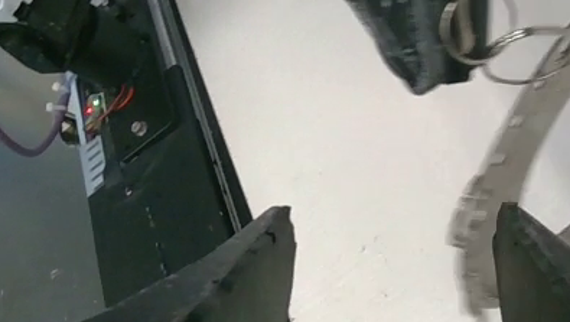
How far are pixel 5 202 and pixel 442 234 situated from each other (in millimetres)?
475

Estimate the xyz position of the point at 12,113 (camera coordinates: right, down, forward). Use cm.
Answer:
(-28.5, -5.2, 72.4)

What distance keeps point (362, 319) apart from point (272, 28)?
0.858ft

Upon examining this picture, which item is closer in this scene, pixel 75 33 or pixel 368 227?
pixel 368 227

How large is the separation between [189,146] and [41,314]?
0.199 meters

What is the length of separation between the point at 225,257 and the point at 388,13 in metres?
0.068

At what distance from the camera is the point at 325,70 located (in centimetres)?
48.5

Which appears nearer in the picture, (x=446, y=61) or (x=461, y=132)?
(x=446, y=61)

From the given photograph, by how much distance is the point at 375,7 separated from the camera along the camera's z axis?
14.5cm

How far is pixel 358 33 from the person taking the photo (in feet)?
1.567

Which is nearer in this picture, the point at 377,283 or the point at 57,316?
the point at 377,283

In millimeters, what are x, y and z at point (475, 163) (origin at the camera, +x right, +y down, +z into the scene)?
(121, 2, 383)

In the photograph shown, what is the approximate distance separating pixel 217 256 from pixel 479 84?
32.8 centimetres

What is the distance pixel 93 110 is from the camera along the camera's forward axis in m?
0.635

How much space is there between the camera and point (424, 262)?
383mm

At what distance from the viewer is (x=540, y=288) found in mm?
95

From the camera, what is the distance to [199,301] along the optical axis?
92mm

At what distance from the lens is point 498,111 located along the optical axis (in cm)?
38.5

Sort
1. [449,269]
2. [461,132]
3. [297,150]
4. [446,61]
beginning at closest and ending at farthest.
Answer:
[446,61] → [449,269] → [461,132] → [297,150]

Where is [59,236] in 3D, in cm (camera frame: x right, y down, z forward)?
(-19.8, 6.7, 60.9)

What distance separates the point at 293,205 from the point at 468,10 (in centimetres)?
33.7

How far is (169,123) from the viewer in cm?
56.4

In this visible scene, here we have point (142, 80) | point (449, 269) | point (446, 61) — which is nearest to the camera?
point (446, 61)
